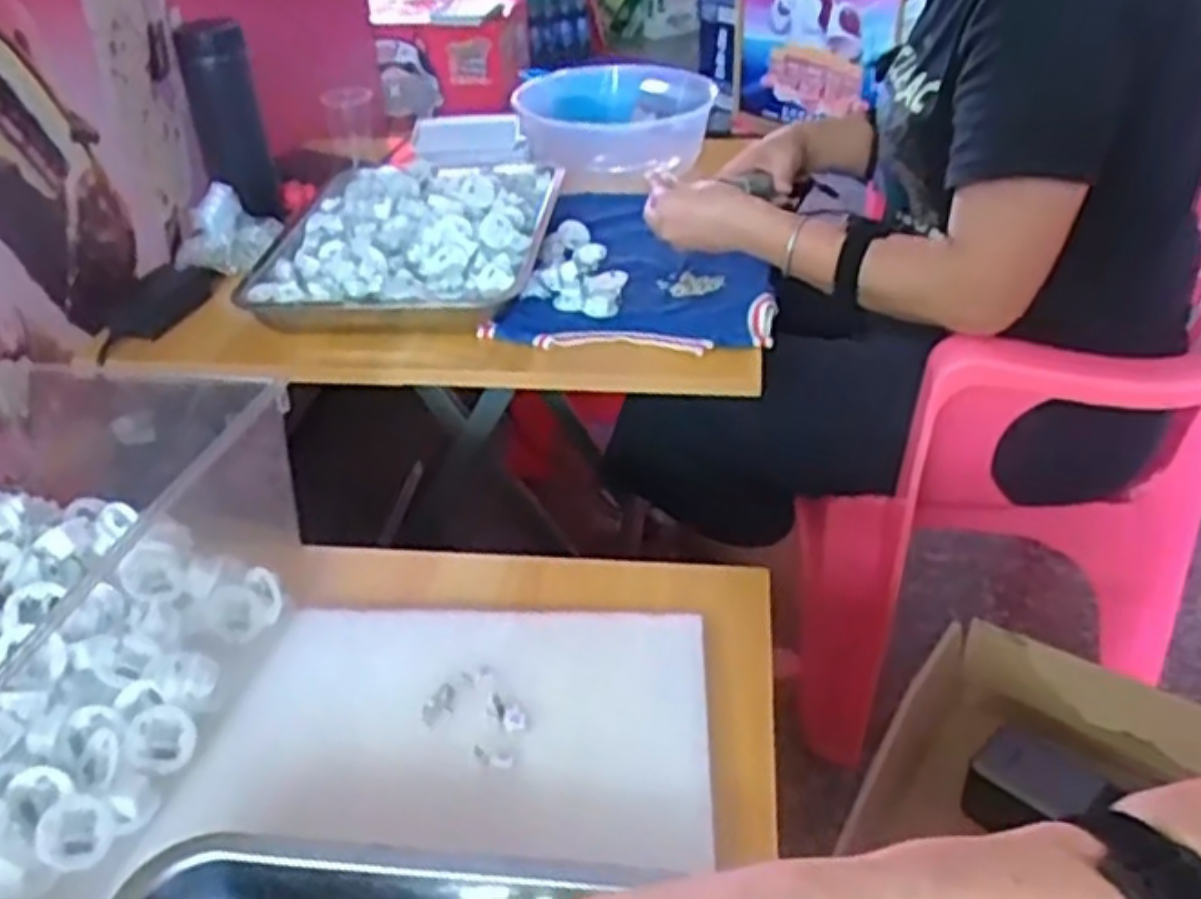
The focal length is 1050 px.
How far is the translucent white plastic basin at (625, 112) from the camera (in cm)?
133.4
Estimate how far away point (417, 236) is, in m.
1.069
